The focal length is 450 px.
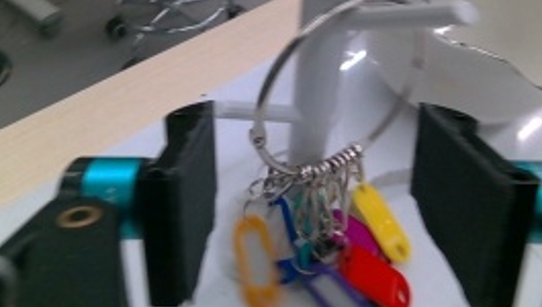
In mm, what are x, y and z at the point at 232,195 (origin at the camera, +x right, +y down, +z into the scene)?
(-23, 25, 271)

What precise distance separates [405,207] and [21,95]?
1.235m

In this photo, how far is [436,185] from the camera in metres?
0.100

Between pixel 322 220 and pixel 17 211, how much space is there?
6.93 inches

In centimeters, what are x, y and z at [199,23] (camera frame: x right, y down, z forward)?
(-22.6, -41.0, 137.2)

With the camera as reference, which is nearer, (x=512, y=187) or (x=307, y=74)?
(x=512, y=187)

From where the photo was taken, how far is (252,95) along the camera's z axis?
0.321 metres

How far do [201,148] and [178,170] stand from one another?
1.3 centimetres

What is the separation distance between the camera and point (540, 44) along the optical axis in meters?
0.278

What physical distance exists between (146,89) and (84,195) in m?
0.278

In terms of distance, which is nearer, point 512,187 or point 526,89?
point 512,187

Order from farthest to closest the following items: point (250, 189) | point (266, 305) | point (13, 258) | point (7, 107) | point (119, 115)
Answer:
1. point (7, 107)
2. point (119, 115)
3. point (250, 189)
4. point (266, 305)
5. point (13, 258)

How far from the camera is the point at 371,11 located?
146 mm

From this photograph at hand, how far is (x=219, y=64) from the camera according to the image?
36.3 cm

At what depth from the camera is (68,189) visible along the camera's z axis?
0.267 ft

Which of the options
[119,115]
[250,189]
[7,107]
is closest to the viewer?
[250,189]

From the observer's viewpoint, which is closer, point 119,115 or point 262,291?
point 262,291

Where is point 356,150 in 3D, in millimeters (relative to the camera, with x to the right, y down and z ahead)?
(41, -2, 215)

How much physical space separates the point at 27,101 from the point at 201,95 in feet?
3.527

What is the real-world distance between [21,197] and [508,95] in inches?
11.18

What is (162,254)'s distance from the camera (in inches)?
3.21

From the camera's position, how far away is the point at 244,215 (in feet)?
0.855

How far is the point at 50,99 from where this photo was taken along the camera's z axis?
47.55 inches
